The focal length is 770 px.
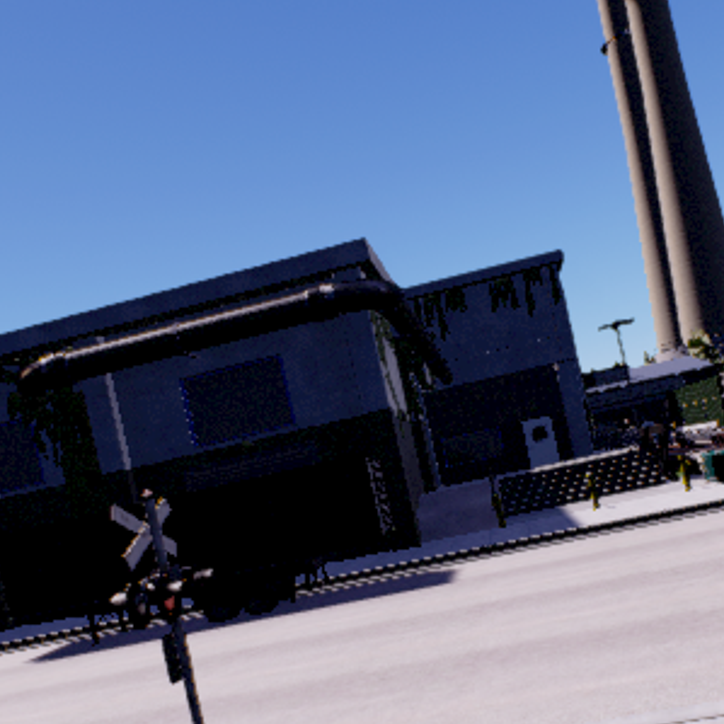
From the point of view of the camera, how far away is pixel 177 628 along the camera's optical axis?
6.69 m

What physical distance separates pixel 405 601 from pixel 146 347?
580 inches

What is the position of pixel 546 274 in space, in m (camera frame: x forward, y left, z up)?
(56.40, -13.24, 5.82)

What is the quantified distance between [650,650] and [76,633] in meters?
19.7

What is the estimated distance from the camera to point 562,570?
16.5 meters

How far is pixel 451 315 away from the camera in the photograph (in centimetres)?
5777

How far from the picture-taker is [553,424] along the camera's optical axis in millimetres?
39705

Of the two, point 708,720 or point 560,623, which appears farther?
point 560,623

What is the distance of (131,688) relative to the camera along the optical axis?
13886 mm

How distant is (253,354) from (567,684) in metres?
21.4

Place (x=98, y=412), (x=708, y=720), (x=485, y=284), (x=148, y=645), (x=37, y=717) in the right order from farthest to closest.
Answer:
(x=485, y=284) > (x=98, y=412) > (x=148, y=645) > (x=37, y=717) > (x=708, y=720)

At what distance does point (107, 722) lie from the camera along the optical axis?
11.7 meters

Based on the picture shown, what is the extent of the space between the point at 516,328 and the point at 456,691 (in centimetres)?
4903

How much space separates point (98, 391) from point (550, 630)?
862 inches

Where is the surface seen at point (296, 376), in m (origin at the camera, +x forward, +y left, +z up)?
(28.26, 2.29, -0.70)

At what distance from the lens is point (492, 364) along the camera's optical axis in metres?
56.8

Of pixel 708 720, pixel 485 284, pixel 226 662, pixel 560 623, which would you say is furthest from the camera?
pixel 485 284

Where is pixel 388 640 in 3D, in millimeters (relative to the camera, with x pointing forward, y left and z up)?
(13178, -487, -4987)

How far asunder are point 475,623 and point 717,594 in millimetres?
4016

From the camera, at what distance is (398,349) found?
37.2 metres

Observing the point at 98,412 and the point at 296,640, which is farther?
the point at 98,412

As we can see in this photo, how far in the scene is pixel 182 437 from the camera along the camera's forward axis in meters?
28.8

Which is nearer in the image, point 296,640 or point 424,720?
point 424,720
